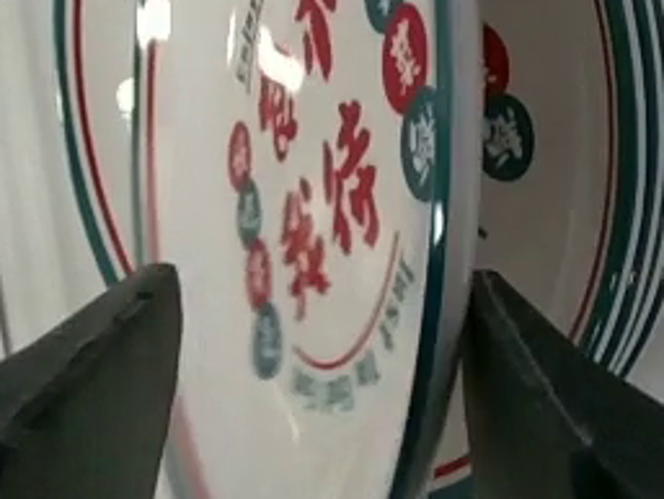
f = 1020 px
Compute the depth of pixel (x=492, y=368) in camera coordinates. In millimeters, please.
114 millimeters
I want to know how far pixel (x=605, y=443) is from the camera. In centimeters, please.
8 centimeters
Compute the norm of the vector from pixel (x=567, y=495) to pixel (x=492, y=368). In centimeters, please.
4 centimeters
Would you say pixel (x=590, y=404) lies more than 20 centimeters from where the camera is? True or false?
False
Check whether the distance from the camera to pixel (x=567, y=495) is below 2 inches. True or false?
False
